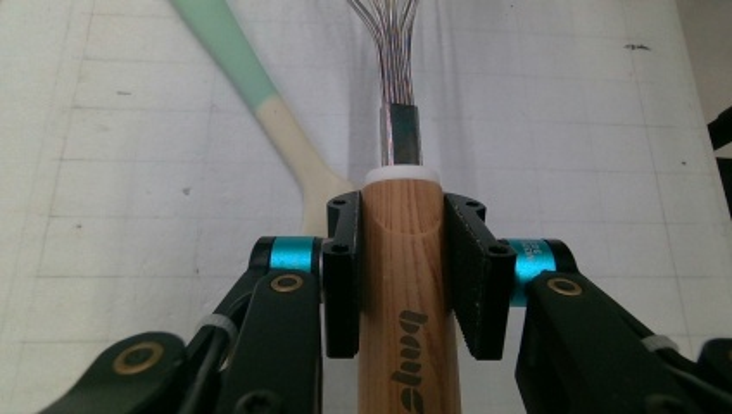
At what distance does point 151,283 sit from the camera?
0.391 ft

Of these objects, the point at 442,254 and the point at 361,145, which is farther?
the point at 361,145

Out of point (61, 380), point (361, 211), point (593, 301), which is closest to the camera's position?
point (593, 301)

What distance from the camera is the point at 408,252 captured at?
7.8 centimetres

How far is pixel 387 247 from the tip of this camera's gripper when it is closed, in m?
0.035

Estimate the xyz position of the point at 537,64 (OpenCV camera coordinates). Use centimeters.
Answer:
(6.9, -5.7, 15.0)

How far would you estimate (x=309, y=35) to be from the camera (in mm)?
145

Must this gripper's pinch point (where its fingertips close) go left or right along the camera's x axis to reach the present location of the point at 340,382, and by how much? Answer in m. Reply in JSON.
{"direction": "left", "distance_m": 0.017}

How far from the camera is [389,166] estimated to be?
8.8 centimetres

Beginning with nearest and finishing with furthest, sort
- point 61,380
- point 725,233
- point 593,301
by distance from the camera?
point 593,301, point 61,380, point 725,233

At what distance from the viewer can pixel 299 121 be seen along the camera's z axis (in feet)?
0.447

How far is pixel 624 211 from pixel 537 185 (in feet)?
0.110

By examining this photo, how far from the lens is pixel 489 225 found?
132mm

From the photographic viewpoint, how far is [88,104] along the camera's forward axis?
132 millimetres

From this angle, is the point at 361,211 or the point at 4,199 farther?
the point at 4,199

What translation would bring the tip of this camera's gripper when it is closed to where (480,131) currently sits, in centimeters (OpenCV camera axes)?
(3.4, -3.6, 2.7)

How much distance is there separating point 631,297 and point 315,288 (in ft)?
0.401

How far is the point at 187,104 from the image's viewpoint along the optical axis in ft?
0.442

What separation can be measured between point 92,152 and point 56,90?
0.093 feet

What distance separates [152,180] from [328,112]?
6.5 centimetres

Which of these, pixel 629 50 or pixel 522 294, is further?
pixel 629 50

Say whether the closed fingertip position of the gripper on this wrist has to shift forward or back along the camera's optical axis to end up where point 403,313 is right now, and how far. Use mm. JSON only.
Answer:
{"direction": "back", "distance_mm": 39}

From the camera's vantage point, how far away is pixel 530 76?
0.148 meters

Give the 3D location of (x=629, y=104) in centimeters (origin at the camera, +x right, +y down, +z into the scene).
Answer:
(10.5, -4.1, 14.9)

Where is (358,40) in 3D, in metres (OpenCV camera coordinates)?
(-0.003, -0.065, 0.146)

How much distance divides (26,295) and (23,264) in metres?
0.010
